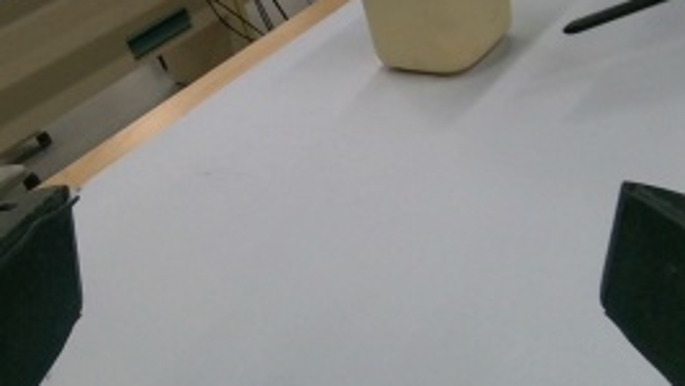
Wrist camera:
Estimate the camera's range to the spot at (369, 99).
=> 40.4 centimeters, roughly.
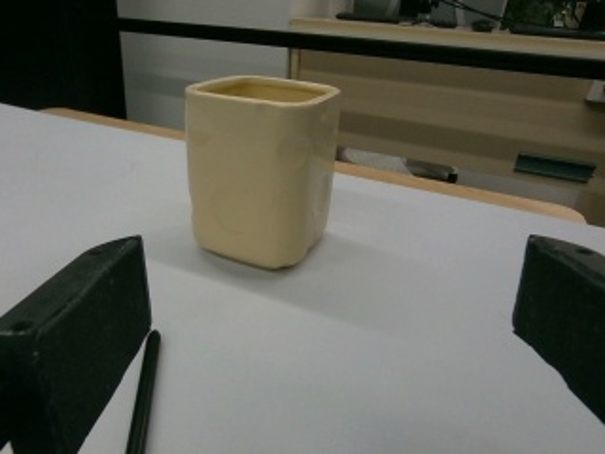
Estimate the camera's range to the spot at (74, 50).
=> 143.0 centimeters, roughly.
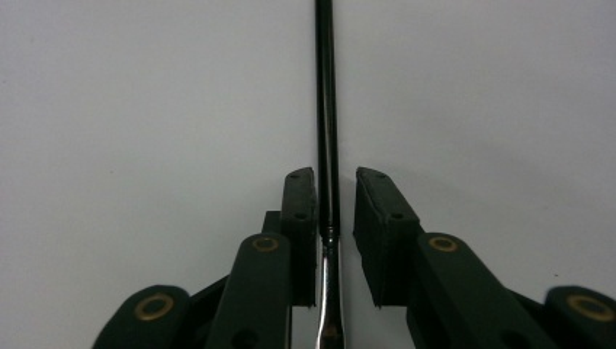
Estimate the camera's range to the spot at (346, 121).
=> 11.8 centimeters, roughly.
